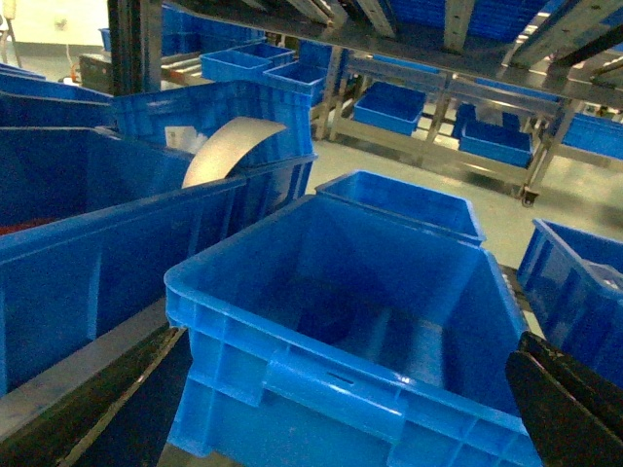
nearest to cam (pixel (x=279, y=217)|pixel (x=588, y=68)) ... pixel (x=279, y=217)
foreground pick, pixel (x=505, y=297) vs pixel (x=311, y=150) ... pixel (x=505, y=297)
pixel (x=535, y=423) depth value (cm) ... 9.0
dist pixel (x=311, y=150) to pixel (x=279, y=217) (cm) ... 58.1
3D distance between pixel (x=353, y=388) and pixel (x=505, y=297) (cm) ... 27.5
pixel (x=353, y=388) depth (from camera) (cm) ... 26.9
